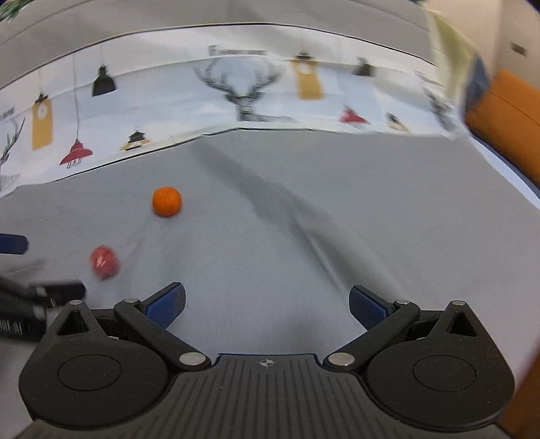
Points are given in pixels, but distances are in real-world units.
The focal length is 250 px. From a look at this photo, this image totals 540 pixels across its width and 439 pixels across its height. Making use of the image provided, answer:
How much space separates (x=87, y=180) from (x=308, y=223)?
1.151 feet

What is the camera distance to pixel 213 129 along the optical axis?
437 millimetres

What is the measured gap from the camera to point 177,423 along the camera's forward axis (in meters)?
0.035

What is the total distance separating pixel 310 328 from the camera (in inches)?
7.39

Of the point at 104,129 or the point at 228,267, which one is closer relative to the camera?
the point at 228,267

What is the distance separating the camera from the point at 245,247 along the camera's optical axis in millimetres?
248

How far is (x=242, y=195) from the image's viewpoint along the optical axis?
30.8 cm

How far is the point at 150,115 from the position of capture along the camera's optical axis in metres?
0.435

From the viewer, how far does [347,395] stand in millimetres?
44

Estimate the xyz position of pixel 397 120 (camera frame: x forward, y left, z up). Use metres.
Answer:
(0.573, -0.345, 0.285)

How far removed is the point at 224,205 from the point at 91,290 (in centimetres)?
17.8

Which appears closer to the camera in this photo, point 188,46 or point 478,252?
point 478,252

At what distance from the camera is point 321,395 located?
0.147ft

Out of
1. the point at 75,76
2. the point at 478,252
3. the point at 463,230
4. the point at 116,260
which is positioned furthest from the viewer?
the point at 75,76

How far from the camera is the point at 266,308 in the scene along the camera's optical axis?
7.88 inches

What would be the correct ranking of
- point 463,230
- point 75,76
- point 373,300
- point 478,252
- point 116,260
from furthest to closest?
point 75,76 > point 463,230 > point 478,252 > point 116,260 > point 373,300

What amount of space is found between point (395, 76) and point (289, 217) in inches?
23.23

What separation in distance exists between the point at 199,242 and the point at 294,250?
0.317 ft

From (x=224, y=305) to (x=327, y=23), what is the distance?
64.2cm

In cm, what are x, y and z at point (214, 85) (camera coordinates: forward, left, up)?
(45.8, 11.2, 29.5)

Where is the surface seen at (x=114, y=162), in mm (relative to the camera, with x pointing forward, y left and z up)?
(367, 266, 111)

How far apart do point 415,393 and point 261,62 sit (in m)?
0.582

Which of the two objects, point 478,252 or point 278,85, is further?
point 278,85
